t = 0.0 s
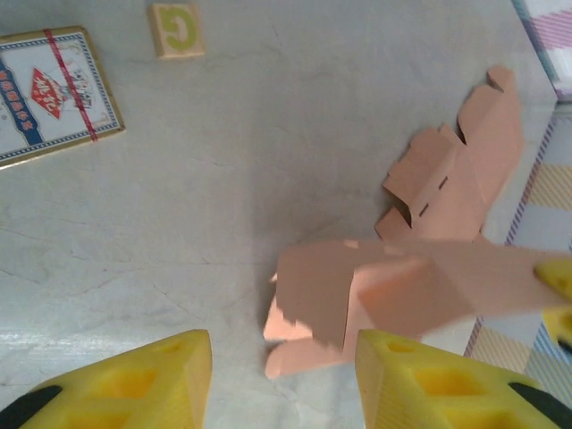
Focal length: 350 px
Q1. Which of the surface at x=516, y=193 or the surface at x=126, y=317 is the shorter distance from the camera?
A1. The surface at x=126, y=317.

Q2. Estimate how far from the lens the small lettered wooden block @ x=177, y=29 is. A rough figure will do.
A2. ~220 mm.

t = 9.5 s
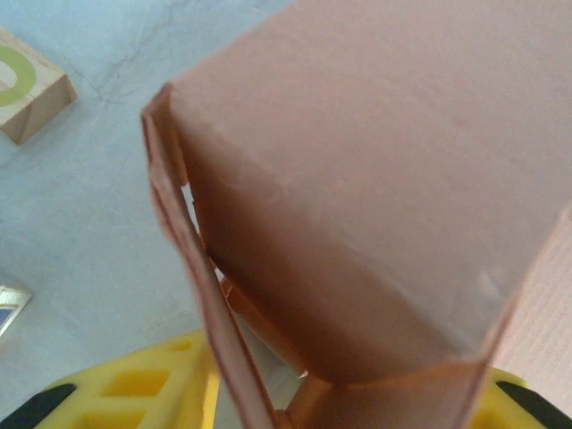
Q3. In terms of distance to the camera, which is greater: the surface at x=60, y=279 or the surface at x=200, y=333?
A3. The surface at x=60, y=279.

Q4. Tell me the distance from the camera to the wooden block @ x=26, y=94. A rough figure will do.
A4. ~119 mm.

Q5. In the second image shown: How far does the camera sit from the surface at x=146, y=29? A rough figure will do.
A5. ~152 mm.

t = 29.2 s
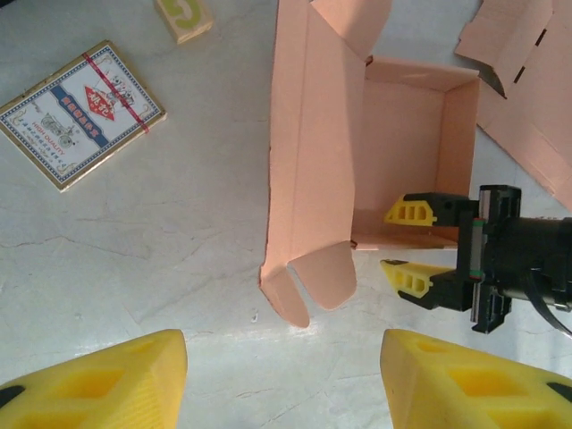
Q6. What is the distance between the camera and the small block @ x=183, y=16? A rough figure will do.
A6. ~245 mm.

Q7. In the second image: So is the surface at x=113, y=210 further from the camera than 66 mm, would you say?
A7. Yes.

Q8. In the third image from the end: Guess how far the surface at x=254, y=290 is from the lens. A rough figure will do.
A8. ~320 mm.

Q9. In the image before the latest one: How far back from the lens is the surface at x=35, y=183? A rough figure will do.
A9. ~124 mm.

